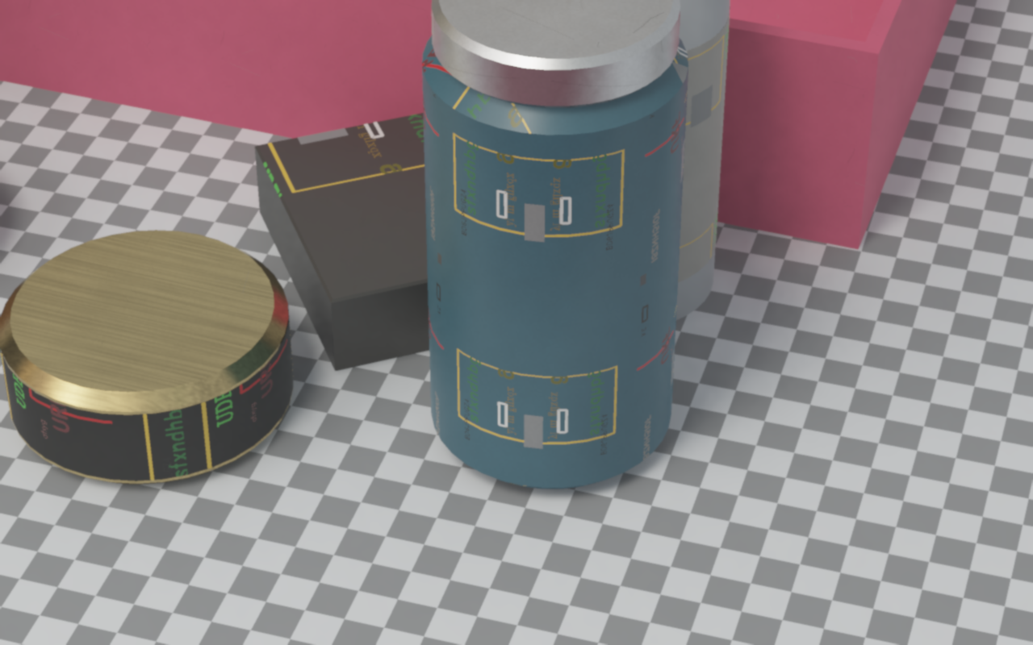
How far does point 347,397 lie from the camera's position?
78.5cm

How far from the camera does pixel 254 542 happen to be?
0.735 metres

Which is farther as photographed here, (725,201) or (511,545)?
(725,201)

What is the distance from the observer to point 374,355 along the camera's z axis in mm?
795

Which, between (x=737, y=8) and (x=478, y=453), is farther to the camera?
(x=737, y=8)

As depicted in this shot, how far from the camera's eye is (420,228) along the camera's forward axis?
805 mm

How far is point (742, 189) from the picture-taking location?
0.844 metres

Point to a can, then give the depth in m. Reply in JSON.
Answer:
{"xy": [147, 356], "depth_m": 0.744}

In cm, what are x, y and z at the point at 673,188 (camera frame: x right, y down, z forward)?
(4.2, -3.6, 70.3)

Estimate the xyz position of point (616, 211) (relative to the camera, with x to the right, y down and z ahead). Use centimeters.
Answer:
(2.6, -2.9, 68.8)

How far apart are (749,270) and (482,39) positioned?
195 millimetres

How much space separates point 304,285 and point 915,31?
22.5 centimetres

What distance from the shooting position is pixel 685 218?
791 mm

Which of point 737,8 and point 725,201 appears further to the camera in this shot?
point 737,8

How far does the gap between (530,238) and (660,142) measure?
0.140 feet

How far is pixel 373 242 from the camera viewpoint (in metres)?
0.799

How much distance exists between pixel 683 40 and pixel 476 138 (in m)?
0.099

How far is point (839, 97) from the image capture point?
81.1cm
